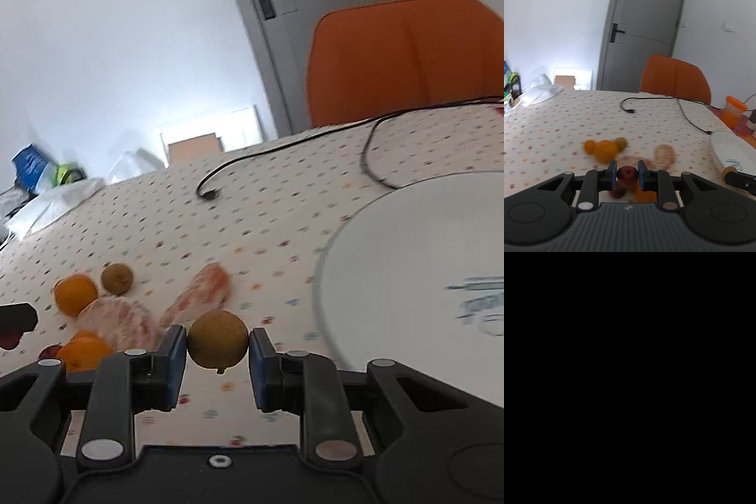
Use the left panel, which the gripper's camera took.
pixel (109,338) observed depth: 26.0 cm
depth to the brown kiwi at (217,339): 12.5 cm
estimated depth of pixel (28,56): 159.0 cm
pixel (105,237) distance from viewpoint: 44.0 cm
dist pixel (28,56) to pixel (429,307): 209.3 cm
estimated depth of the white plate at (476,273): 22.3 cm
distance from camera to pixel (429,307): 21.5 cm
distance camera to pixel (386,61): 66.4 cm
